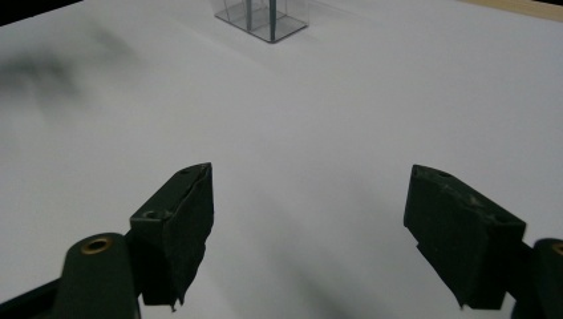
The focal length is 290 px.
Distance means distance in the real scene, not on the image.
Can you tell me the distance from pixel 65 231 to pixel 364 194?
195mm

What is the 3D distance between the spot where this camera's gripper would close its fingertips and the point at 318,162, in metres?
0.09

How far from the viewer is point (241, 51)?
1.035 feet

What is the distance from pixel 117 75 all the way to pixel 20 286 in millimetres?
225

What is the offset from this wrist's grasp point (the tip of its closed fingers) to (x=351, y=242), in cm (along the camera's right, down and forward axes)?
(3.0, 3.9, 4.7)

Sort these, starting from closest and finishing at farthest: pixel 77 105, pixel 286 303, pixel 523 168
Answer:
pixel 286 303, pixel 523 168, pixel 77 105

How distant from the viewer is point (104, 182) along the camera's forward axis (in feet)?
0.70

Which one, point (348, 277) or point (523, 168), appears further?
point (523, 168)

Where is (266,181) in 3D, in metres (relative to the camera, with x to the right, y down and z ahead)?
(-0.010, 0.015, 0.194)

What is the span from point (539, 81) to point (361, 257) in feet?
0.69

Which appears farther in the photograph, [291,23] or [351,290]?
[291,23]

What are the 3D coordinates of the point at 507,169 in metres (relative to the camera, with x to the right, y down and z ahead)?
(0.141, 0.006, 0.178)

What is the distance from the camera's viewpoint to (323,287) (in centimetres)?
14.6

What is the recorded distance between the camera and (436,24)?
304 mm

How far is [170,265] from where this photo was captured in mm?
68

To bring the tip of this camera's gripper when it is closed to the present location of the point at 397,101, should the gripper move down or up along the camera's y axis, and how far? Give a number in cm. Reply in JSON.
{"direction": "up", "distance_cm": 5.3}

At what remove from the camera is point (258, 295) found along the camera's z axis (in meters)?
0.15

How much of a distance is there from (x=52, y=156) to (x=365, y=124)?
257 millimetres

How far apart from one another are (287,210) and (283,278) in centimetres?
4.1

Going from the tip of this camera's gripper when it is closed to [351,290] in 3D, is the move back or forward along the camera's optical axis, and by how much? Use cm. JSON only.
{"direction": "forward", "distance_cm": 3.1}

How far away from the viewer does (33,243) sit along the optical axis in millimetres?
185

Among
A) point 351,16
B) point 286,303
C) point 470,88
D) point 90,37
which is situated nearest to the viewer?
point 286,303

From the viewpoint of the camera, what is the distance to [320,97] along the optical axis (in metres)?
0.25

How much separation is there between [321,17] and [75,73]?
0.29 meters

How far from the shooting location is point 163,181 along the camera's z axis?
206 millimetres

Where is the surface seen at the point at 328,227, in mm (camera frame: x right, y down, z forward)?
(27, 39, 167)

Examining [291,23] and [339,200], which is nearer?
[339,200]
